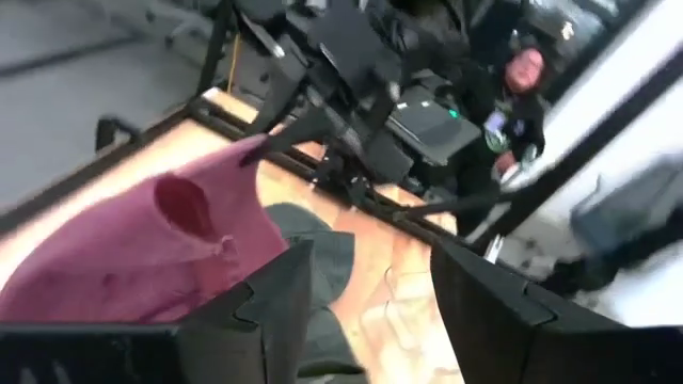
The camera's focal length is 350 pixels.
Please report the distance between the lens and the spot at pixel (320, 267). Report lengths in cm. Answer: approx. 60.2 cm
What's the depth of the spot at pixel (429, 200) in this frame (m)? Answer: approx. 1.004 m
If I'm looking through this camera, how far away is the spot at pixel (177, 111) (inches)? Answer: approx. 29.2 in
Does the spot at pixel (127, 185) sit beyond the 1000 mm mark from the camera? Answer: no
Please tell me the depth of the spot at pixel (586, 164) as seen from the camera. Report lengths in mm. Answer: approx. 682 mm
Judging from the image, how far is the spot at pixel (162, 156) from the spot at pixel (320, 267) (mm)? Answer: approx. 371 mm
